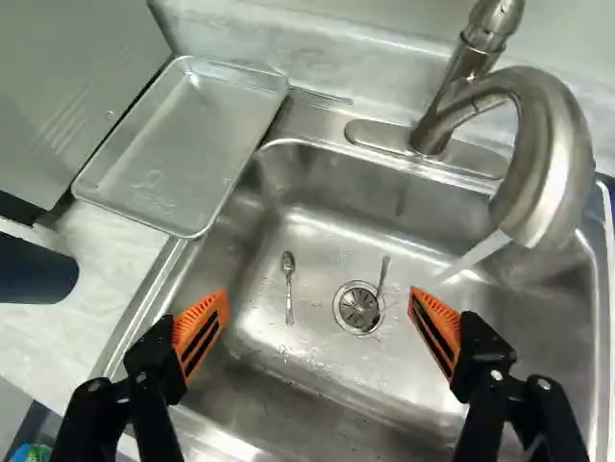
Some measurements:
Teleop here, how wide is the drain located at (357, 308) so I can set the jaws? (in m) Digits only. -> 0.102
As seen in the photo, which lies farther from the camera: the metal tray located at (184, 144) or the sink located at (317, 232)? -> sink
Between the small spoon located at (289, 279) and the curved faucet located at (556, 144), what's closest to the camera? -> curved faucet
